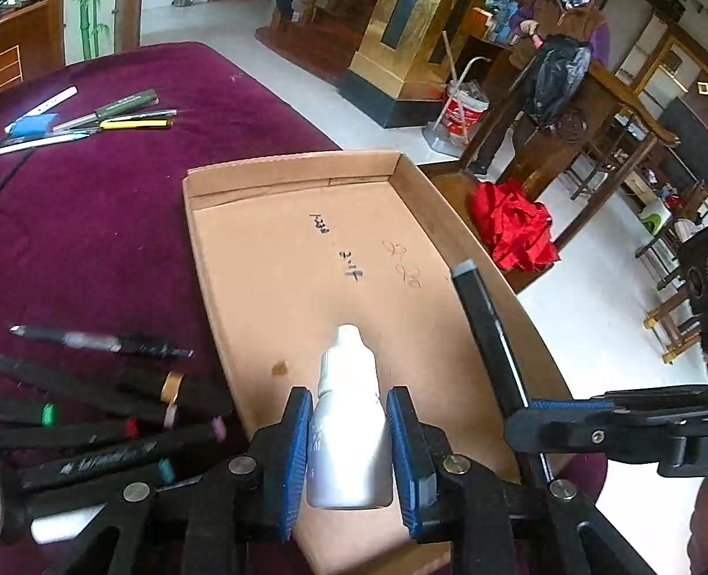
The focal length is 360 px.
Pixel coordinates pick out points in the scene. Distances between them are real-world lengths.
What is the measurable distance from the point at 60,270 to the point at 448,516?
0.962 ft

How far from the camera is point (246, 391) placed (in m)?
0.205

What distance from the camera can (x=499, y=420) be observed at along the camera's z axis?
9.31 inches

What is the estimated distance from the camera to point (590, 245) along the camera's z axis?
2138mm

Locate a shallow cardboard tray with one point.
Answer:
[307, 271]

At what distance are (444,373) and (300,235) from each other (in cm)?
15.4

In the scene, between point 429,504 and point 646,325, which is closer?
point 429,504

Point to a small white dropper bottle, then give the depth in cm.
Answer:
[348, 433], 9.6 cm

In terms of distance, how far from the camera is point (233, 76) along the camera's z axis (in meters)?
0.437

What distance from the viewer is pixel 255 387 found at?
208 mm

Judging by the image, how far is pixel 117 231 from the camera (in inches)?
9.61

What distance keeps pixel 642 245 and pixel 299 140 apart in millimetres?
3729

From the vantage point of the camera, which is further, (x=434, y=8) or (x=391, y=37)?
(x=391, y=37)

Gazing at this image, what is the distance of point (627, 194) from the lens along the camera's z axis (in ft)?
11.125

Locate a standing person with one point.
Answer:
[568,18]

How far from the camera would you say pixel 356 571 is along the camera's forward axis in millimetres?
155

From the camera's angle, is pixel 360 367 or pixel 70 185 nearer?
pixel 360 367

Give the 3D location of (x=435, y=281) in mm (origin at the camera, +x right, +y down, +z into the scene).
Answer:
(68, -6, 294)

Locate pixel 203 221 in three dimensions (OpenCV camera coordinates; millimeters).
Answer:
(-121, -54, 269)

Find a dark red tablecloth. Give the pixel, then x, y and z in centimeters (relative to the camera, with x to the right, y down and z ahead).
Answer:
(76, 242), at (-22.6, -4.0, 22.6)

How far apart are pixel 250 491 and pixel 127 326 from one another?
0.615 ft

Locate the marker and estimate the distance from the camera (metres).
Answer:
(487, 329), 0.142 metres
